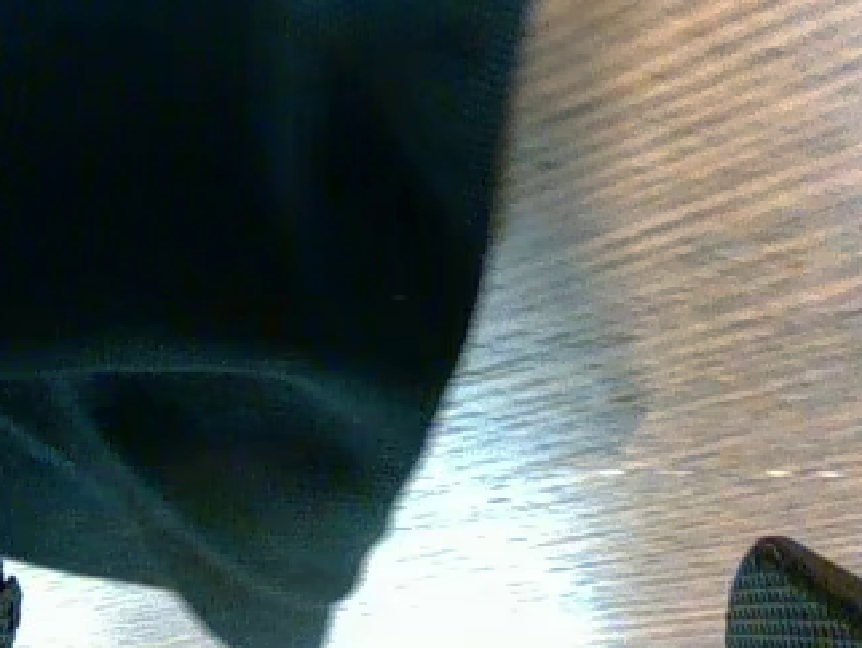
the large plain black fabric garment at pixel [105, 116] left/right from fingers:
Left: 2.3 cm
